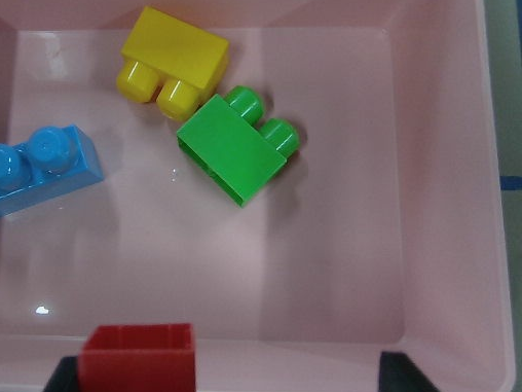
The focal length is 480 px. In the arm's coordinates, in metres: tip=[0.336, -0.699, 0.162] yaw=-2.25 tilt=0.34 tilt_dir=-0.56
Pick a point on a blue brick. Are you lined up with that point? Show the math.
Blue brick: pixel (50, 166)
Spot straight below the gripper: (226, 335)
Offset right in the image ~ -0.100 m
Offset up in the image ~ 0.102 m
Image right, in the arm's axes = (cos(yaw), sin(yaw)) = (cos(-2.25), sin(-2.25)) = (-0.628, -0.778)
Image up, in the arm's axes = (-sin(yaw), cos(yaw)) = (0.778, -0.628)
Move = offset right * image right + offset up * image up = -0.100 * (-0.628, -0.778) + 0.102 * (0.778, -0.628) = (0.142, 0.014) m
Target = tip + move = (0.336, -0.699) + (0.142, 0.014) = (0.478, -0.685) m
Length of the move = sqrt(0.142**2 + 0.014**2) = 0.143 m
Lined up (within 0.02 m)? 0.143 >= 0.02, so no
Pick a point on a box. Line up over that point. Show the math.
Box: pixel (370, 251)
Spot straight below the gripper: (226, 335)
Offset right in the image ~ 0.098 m
Offset up in the image ~ 0.052 m
Image right, in the arm's axes = (cos(yaw), sin(yaw)) = (cos(-2.25), sin(-2.25)) = (-0.628, -0.778)
Image up, in the arm's axes = (-sin(yaw), cos(yaw)) = (0.778, -0.628)
Move = offset right * image right + offset up * image up = 0.098 * (-0.628, -0.778) + 0.052 * (0.778, -0.628) = (-0.021, -0.109) m
Target = tip + move = (0.336, -0.699) + (-0.021, -0.109) = (0.315, -0.808) m
Length of the move = sqrt((-0.021)**2 + (-0.109)**2) = 0.111 m
Lined up before the move (within 0.02 m)? 0.111 >= 0.02, so no
